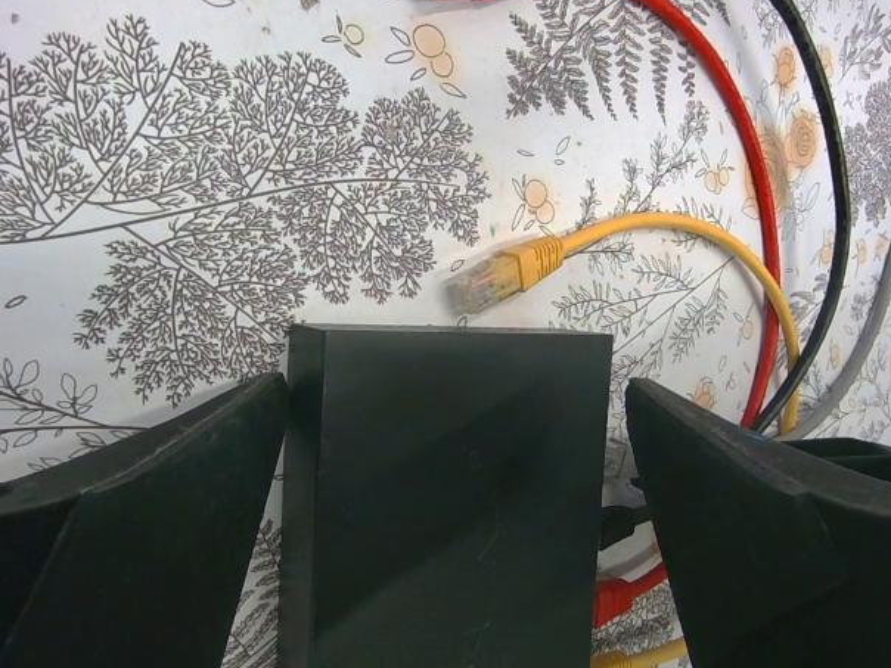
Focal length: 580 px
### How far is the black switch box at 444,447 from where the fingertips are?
0.6 inches

